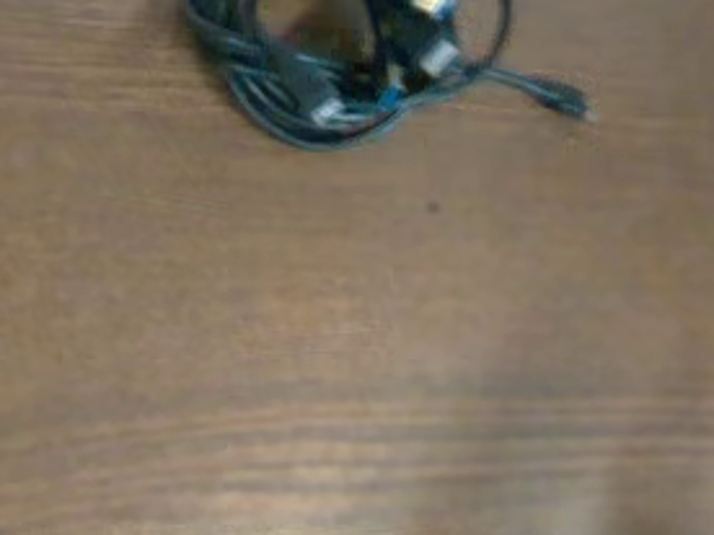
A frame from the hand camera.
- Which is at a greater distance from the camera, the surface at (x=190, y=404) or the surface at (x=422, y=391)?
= surface at (x=422, y=391)
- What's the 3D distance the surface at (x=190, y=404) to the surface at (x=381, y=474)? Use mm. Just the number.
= 93
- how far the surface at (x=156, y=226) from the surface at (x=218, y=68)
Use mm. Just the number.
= 76
